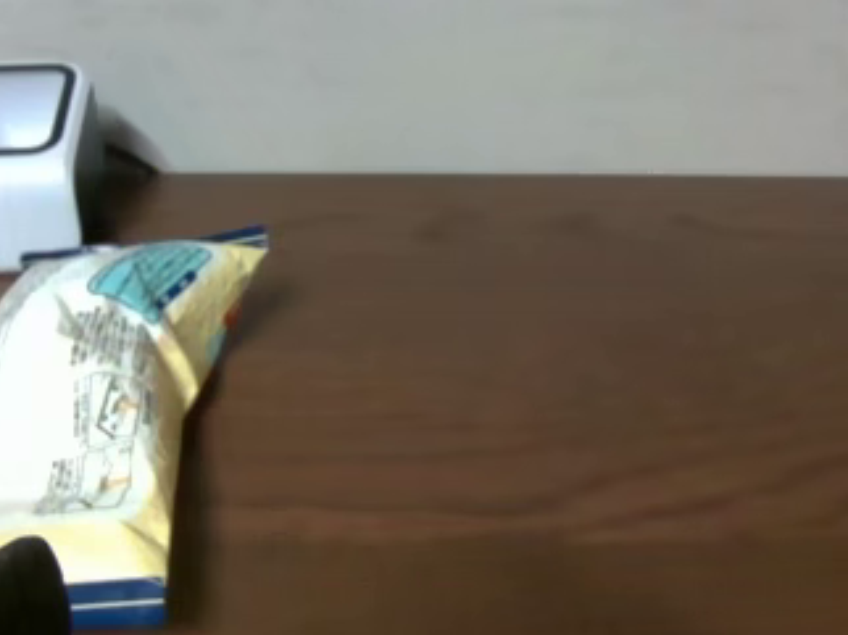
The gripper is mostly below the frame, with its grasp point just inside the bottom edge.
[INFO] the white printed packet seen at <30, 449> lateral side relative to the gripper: left
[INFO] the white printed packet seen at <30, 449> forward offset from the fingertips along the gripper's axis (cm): 18.0
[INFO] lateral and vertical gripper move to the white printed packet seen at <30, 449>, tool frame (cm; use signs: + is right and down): -16.4, 10.3
